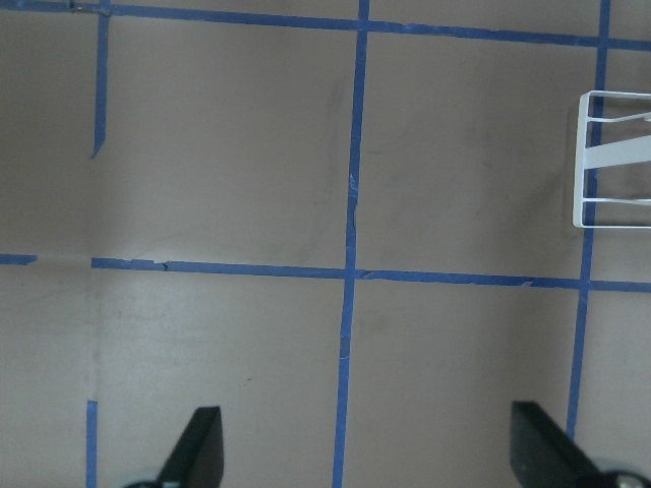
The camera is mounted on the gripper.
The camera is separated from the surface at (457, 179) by 0.463 meters.
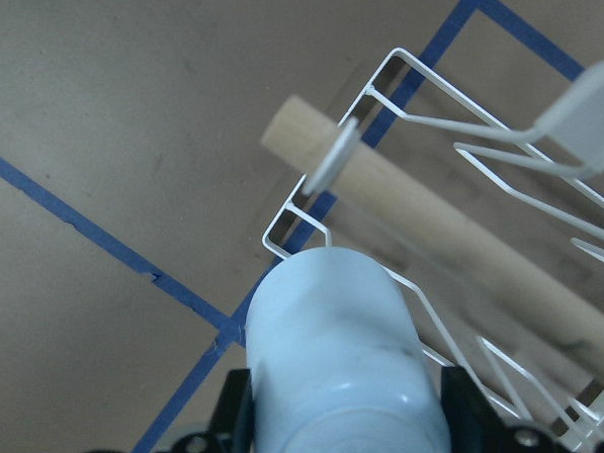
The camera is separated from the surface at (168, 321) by 0.292 meters.
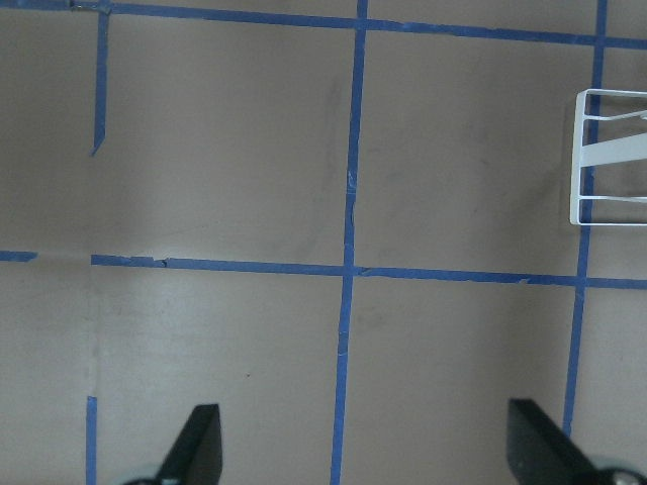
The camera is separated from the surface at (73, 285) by 0.457 meters.
